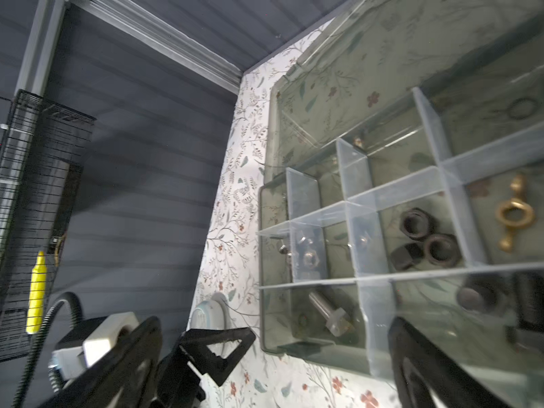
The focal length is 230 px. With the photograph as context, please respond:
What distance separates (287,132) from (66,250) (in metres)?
0.517

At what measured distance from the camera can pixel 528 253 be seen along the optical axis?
147mm

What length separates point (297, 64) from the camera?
1.257 ft

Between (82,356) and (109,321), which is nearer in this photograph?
(82,356)

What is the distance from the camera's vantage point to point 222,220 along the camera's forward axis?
0.530m

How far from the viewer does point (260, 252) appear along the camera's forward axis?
30.6cm

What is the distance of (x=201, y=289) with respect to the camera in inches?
21.79

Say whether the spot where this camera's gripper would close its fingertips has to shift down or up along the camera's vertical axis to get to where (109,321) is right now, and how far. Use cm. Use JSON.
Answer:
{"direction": "down", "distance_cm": 4.0}

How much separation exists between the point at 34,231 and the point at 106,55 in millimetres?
367

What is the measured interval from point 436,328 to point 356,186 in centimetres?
12.5

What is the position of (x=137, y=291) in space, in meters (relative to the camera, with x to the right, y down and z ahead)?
(-0.332, 0.203, 0.578)

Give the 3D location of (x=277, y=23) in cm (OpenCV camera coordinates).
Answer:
(1.2, -32.9, 44.1)

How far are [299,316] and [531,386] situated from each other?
0.204m

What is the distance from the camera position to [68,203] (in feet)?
1.204

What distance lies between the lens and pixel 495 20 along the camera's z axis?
0.597ft

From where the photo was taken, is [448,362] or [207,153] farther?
[207,153]

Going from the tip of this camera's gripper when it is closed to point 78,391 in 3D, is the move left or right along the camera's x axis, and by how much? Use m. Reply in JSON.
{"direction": "left", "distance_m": 0.054}

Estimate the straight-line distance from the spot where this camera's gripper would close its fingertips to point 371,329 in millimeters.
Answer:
113

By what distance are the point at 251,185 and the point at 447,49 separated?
0.337m

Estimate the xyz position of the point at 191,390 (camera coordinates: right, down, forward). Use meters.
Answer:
(-0.082, 0.178, 0.238)

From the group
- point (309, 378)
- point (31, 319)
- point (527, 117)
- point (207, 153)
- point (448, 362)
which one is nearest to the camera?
point (448, 362)

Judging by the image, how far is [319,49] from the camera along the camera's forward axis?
353 mm

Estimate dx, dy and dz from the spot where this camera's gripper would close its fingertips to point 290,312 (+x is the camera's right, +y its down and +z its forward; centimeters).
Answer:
(2.3, 8.7, 21.4)

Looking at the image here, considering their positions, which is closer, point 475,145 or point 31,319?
point 475,145

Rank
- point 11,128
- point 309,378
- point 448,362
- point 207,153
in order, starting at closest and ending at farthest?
point 448,362, point 309,378, point 11,128, point 207,153

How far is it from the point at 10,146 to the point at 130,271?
1.030ft

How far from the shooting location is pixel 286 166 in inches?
14.67
